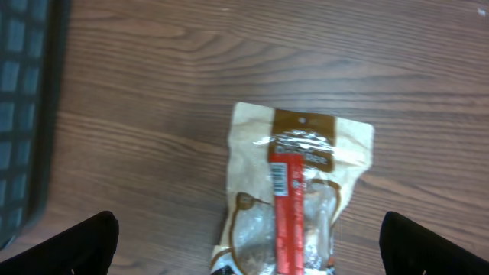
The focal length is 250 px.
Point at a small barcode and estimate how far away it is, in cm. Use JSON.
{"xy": [277, 166], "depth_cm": 25.0}
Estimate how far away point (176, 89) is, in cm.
28.6
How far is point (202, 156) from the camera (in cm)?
28.9
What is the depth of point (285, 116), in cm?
27.4
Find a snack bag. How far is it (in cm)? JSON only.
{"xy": [301, 153], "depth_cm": 25.8}
